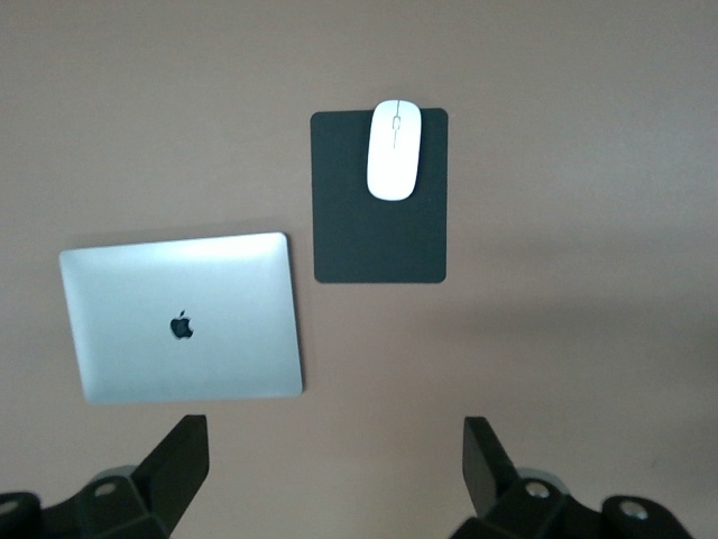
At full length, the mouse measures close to 4.5 inches.
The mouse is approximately 2.2 inches in width.
